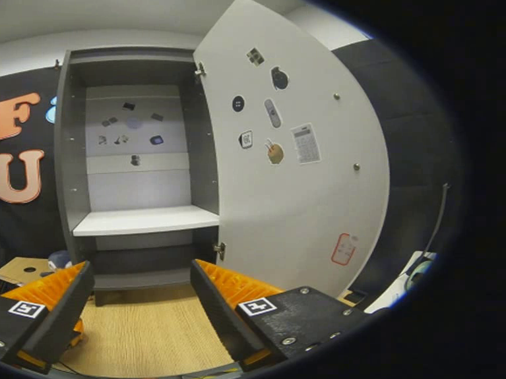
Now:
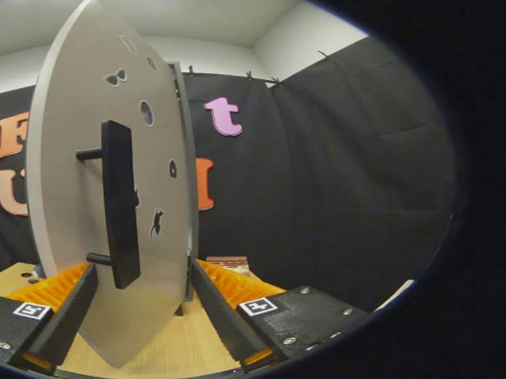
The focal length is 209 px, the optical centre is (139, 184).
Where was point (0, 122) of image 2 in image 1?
out of view
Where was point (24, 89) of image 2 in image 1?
[22, 74]
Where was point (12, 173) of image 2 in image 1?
[9, 156]
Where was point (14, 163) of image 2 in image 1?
[11, 147]
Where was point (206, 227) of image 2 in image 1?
hidden
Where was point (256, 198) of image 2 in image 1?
hidden
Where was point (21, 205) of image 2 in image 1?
[19, 192]
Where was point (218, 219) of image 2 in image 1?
hidden
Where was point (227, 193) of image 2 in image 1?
hidden
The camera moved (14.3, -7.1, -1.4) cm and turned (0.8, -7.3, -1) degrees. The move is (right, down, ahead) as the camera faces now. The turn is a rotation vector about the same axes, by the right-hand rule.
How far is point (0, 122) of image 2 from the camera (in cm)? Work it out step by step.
Same point in image 1: out of view, so can't triangulate
Depth ~ 88.7 cm
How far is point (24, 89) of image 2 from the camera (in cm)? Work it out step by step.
Same point in image 1: (22, 74)
Lens distortion: too large to triangulate
Depth ~ 90.5 cm
